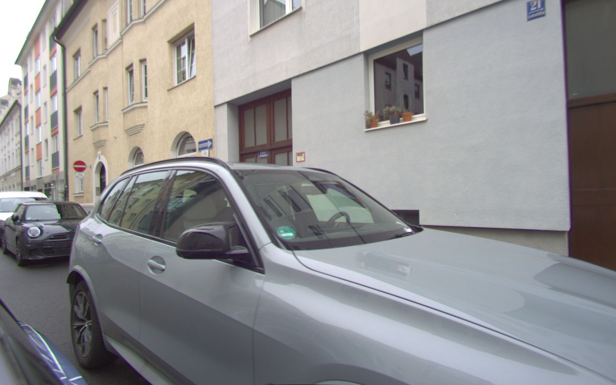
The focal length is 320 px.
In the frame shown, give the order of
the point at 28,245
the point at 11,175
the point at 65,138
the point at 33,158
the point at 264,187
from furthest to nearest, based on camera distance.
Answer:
1. the point at 11,175
2. the point at 33,158
3. the point at 65,138
4. the point at 28,245
5. the point at 264,187

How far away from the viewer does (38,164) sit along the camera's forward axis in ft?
87.7

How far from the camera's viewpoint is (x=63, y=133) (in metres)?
20.8

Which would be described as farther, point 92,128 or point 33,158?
point 33,158

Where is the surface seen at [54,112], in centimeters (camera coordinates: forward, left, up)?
(2259, 1755, 542)

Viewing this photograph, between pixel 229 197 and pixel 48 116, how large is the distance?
28.1 meters

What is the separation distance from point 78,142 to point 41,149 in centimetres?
1072

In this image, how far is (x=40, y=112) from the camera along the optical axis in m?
25.5

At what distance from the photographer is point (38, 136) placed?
2672 cm

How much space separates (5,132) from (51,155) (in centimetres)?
2568

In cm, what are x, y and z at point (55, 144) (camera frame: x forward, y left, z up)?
(2259, 1749, 319)

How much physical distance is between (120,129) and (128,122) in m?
1.43

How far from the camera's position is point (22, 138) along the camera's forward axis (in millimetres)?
31236

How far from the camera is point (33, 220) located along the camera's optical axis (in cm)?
776

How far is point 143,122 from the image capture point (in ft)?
40.6

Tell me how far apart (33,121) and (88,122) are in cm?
1695

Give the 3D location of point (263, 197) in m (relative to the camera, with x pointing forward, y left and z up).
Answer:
(2.86, 0.35, -0.06)

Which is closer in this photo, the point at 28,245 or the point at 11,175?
the point at 28,245

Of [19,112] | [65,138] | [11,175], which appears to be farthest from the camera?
[11,175]

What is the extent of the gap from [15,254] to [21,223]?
30.9 inches

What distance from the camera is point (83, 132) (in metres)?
17.7

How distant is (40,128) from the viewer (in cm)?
2578

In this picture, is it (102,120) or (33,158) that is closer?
(102,120)
